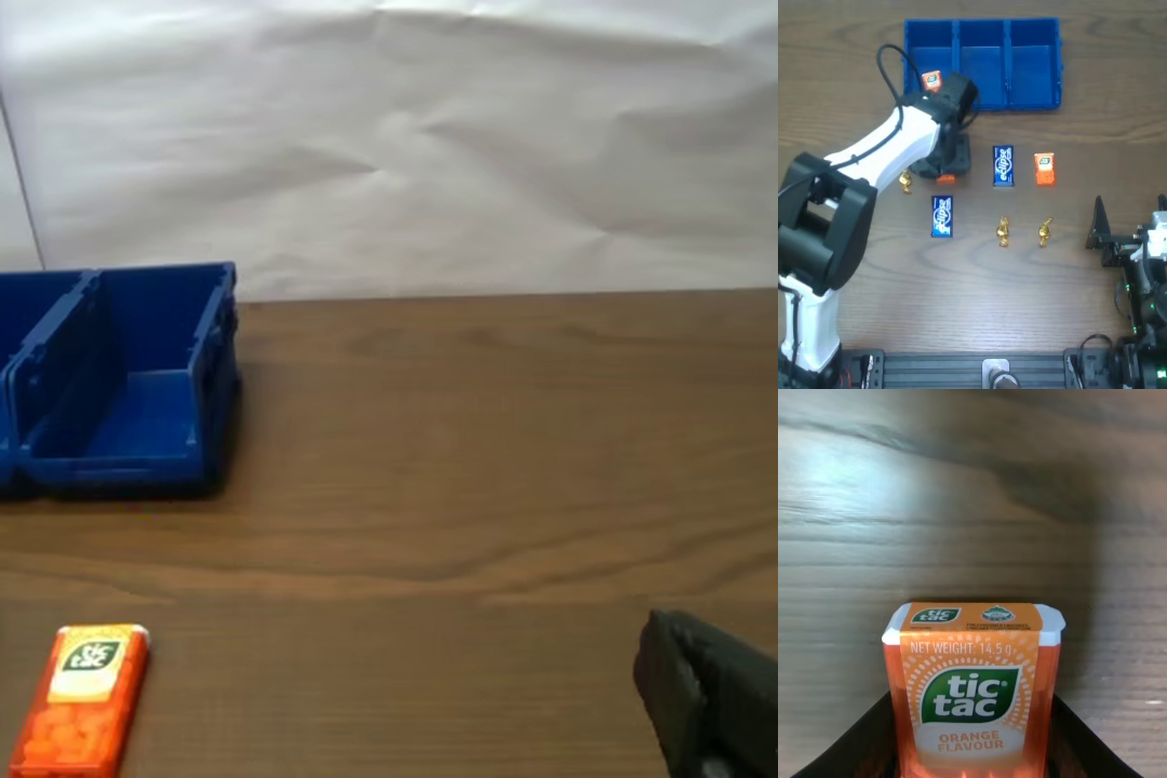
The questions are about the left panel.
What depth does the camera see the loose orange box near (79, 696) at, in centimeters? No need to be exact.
26 cm.
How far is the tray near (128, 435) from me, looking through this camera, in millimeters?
417 mm.
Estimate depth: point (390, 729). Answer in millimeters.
267 mm.
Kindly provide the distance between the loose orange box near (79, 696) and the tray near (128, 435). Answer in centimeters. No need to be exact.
19 cm.
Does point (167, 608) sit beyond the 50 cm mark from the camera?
No.
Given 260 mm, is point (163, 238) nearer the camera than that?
No.
